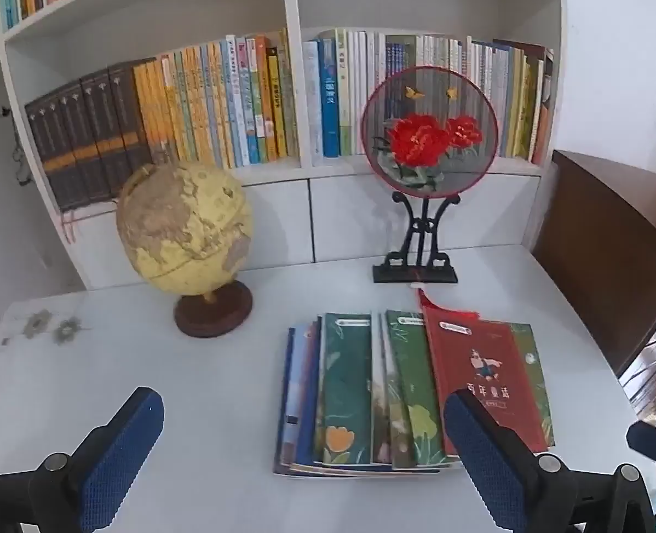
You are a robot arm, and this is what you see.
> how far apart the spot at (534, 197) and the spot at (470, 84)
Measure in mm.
351 mm
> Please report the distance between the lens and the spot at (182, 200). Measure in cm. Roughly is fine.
37 cm
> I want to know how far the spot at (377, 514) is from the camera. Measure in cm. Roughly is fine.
29 cm
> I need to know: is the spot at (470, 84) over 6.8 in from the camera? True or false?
True
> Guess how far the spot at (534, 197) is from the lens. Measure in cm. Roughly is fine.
62 cm
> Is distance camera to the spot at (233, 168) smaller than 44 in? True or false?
True
